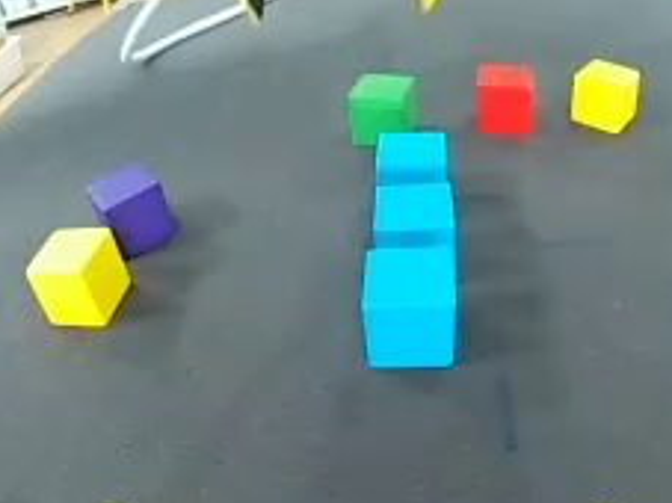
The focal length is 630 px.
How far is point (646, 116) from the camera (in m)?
0.34
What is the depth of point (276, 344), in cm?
23.1
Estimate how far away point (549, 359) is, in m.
0.21
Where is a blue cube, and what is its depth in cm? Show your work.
Position in the image: (407, 279)
Endpoints: (408, 250), (408, 368)
Apparent span = 368 − 250 = 118 px
Real span ≈ 4.1 cm
Distance = focal length × real span / apparent span = 630 × 4.1 / 118 = 21.9 cm
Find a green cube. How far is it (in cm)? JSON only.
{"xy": [380, 99], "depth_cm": 31.5}
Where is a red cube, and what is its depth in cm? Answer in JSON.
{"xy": [504, 87], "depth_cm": 31.8}
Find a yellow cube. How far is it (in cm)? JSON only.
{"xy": [78, 276], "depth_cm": 22.6}
